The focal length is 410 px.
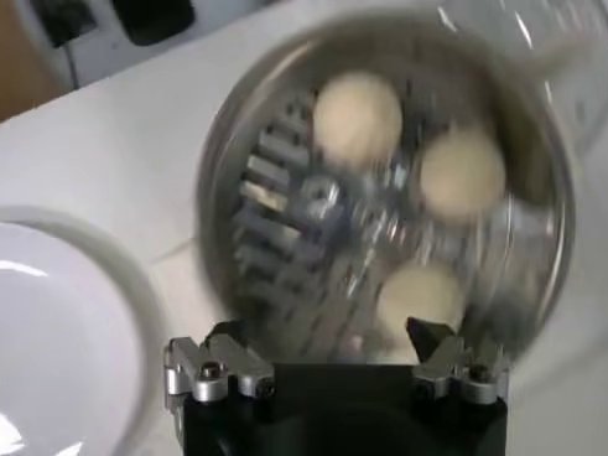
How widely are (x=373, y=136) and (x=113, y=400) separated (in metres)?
0.414

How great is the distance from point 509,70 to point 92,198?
1.463 feet

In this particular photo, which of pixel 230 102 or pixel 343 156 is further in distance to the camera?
pixel 343 156

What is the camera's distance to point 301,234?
360 millimetres

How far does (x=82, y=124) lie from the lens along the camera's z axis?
0.471 meters

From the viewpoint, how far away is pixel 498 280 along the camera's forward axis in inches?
14.61

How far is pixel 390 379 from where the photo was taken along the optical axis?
15.5 cm

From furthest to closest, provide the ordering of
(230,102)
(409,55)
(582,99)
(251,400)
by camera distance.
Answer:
(582,99) > (409,55) > (230,102) > (251,400)

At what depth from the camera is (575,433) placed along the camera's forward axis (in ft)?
1.871

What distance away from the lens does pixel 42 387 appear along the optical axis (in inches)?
18.21

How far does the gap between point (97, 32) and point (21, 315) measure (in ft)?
2.434

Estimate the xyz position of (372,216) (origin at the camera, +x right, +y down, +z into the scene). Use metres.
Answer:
(0.062, -0.011, 0.369)

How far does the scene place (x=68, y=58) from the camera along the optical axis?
929 mm

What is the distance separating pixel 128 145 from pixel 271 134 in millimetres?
217

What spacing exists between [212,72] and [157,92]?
0.226 ft

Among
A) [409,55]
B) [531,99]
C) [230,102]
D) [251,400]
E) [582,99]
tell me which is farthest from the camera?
[582,99]

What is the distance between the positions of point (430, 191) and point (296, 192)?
12.0 centimetres

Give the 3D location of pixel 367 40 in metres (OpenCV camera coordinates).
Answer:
(0.052, -0.154, 0.331)

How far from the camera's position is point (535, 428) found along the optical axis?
21.97 inches

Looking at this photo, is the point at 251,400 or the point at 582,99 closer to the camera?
the point at 251,400

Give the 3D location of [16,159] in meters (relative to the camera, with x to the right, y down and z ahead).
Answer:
(-0.324, -0.077, 0.460)

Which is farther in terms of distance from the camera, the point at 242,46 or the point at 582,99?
the point at 582,99

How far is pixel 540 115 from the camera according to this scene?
32.4 centimetres
